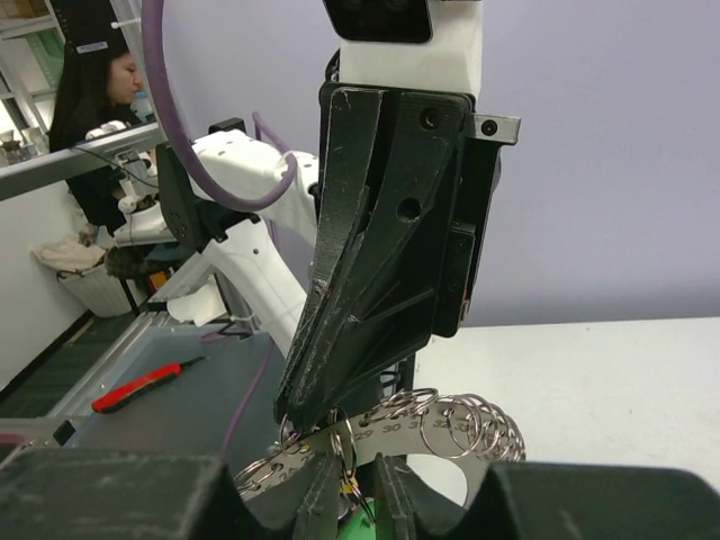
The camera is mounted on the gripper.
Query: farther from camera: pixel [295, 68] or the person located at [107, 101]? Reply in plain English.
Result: Of pixel [295, 68] and the person located at [107, 101], the one sitting further away is the person located at [107, 101].
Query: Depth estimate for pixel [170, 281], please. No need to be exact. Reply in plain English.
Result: Pixel [170, 281] has a depth from the camera of 109 cm.
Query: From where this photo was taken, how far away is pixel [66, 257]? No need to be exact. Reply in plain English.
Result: The distance between the lens and pixel [66, 257] is 242 cm.
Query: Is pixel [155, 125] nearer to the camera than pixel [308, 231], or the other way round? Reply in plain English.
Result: Of pixel [308, 231] and pixel [155, 125], nearest the camera position is pixel [308, 231].
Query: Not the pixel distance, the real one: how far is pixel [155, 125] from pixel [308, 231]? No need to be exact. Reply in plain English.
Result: Pixel [155, 125] and pixel [308, 231] sit about 66 cm from each other.
